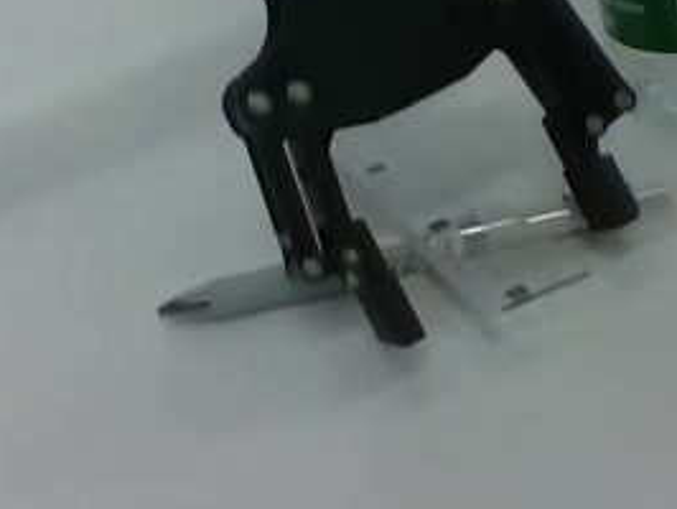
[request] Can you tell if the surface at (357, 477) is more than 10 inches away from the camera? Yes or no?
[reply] yes
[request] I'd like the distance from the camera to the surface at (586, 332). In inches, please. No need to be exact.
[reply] The camera is 16 inches from the surface at (586, 332).
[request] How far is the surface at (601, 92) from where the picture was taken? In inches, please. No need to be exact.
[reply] Maybe 15 inches.
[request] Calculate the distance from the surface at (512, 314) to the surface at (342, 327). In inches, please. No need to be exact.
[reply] Approximately 2 inches.
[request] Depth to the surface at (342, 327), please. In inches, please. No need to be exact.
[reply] Approximately 17 inches.
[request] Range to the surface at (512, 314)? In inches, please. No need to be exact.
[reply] Somewhere near 16 inches.
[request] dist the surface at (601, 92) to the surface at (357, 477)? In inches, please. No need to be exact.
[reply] It comes to 5 inches.
